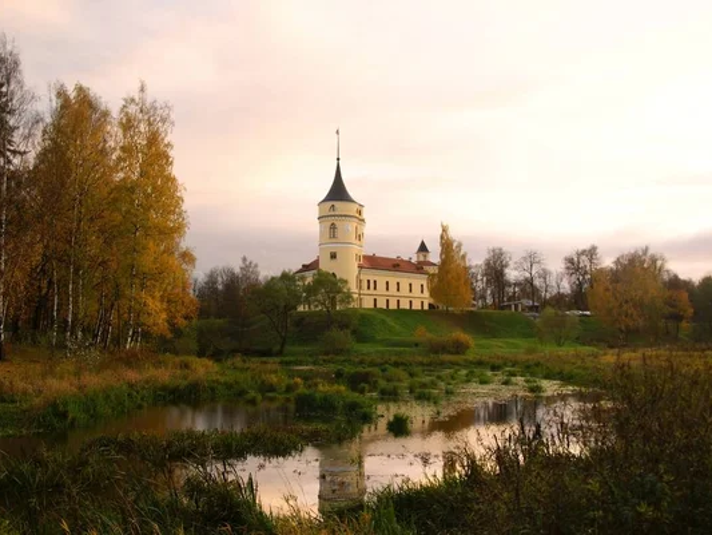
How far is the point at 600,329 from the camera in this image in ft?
207

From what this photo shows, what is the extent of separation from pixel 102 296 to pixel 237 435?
17983 millimetres

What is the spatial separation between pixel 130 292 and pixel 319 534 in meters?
22.4

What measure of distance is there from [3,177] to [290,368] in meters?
17.6

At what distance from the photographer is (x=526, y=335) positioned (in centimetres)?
6246

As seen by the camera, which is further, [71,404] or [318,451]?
[71,404]

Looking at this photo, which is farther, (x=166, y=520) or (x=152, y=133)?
(x=152, y=133)

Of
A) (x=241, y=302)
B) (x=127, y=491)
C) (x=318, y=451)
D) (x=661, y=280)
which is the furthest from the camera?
(x=661, y=280)

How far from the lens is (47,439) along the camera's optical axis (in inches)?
525

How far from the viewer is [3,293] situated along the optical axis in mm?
22287

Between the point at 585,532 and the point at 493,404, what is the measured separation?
1594 cm

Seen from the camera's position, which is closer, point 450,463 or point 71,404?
point 450,463

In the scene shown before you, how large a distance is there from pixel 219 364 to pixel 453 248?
113ft

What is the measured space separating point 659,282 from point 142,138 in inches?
2064

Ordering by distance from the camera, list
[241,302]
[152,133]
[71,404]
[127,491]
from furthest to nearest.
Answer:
[241,302] → [152,133] → [71,404] → [127,491]

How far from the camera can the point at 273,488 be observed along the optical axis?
988 cm

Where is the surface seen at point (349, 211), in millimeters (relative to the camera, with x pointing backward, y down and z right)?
(-72191, -6520, -805)

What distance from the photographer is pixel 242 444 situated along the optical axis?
1276 centimetres

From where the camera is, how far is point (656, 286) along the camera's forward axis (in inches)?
2229

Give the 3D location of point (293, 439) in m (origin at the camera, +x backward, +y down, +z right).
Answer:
(-13.38, 3.75, -1.38)

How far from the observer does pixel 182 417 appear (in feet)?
54.1

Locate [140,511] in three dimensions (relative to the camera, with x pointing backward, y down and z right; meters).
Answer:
(-7.06, 2.83, -2.50)

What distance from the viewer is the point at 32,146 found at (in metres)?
25.1
